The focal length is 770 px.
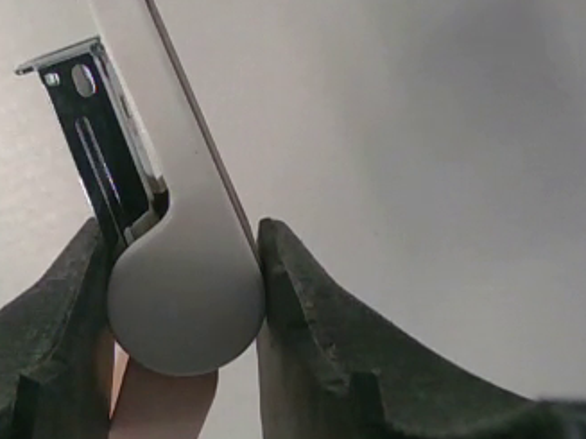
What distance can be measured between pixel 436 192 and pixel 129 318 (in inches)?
4.55

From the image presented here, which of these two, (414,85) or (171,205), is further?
(414,85)

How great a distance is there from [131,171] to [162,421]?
1.70 inches

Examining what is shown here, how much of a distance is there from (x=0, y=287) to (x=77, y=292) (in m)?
0.144

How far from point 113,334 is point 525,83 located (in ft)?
0.437

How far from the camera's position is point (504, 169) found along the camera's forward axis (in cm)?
21.1

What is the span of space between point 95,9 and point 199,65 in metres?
0.090

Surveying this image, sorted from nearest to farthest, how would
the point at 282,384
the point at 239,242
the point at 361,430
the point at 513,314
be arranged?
the point at 361,430 → the point at 282,384 → the point at 239,242 → the point at 513,314

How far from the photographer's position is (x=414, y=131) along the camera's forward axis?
208 millimetres

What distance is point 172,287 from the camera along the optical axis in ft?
0.393

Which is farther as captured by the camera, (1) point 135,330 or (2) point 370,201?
(2) point 370,201

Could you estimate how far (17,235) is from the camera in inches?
8.83

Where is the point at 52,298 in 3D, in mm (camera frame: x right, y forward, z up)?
(-32, 100, -10)

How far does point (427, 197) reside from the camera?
0.705 feet

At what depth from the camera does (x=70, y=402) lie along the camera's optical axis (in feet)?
0.252

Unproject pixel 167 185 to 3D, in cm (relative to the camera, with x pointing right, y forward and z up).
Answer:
(-2.0, 11.8, 0.5)

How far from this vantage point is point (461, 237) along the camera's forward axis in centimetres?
21.9

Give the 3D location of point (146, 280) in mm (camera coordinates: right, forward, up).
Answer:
(-23, 119, -9)

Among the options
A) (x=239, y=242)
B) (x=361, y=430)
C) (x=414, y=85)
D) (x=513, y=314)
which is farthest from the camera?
(x=513, y=314)

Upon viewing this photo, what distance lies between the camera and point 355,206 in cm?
21.6

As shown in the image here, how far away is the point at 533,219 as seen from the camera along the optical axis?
216 mm

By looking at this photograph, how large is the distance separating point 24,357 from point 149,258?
39 mm
